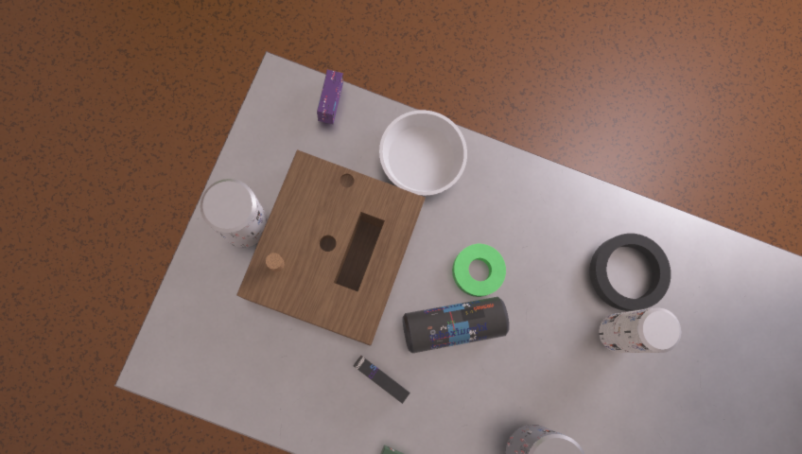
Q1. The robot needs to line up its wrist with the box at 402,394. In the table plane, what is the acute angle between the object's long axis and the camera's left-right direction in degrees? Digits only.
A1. 37

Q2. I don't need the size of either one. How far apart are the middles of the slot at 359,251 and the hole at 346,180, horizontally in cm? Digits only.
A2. 9.5

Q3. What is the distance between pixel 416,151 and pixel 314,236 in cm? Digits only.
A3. 20.1

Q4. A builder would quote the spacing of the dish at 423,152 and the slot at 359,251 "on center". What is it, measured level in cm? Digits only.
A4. 16.8

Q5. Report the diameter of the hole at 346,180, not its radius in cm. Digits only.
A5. 1.9

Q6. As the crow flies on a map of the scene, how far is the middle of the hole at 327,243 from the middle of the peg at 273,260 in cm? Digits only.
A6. 7.0

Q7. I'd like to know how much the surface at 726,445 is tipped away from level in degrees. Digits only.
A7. 0

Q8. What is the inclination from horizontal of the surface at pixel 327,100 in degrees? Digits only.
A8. 0

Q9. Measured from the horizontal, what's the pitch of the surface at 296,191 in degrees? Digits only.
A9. 0

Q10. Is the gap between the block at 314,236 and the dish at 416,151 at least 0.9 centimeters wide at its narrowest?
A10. no

